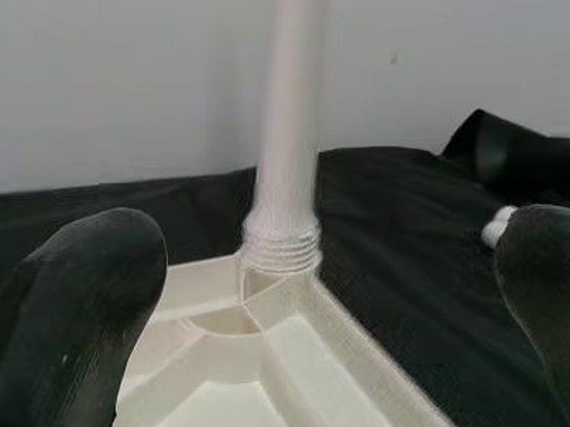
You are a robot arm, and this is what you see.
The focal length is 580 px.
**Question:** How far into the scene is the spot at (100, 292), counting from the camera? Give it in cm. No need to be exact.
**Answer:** 8

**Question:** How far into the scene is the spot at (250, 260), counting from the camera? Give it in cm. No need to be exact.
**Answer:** 35

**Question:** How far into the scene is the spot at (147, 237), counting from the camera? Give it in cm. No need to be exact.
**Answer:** 9

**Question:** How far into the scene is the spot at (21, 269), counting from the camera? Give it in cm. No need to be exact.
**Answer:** 7

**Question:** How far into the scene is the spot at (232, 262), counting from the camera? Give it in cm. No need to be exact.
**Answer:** 35

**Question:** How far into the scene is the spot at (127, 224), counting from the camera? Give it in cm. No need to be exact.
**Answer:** 9

